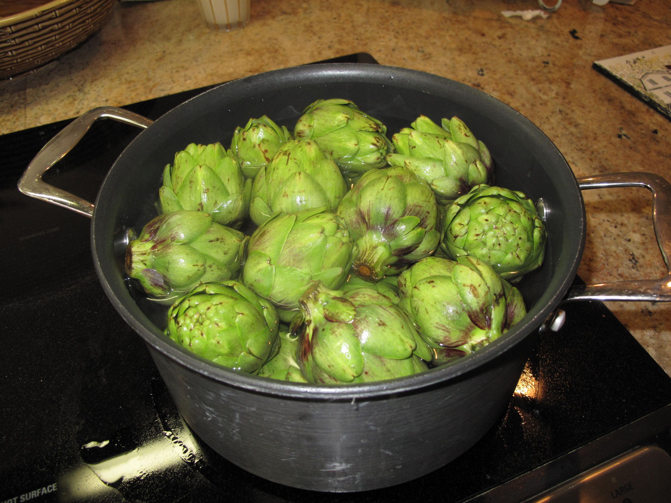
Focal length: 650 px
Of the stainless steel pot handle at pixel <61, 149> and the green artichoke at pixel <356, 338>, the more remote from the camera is the stainless steel pot handle.
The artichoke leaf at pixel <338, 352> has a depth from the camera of 39.5 cm.
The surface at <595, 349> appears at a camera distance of 50.8 cm.
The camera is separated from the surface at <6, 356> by 50.6 cm.
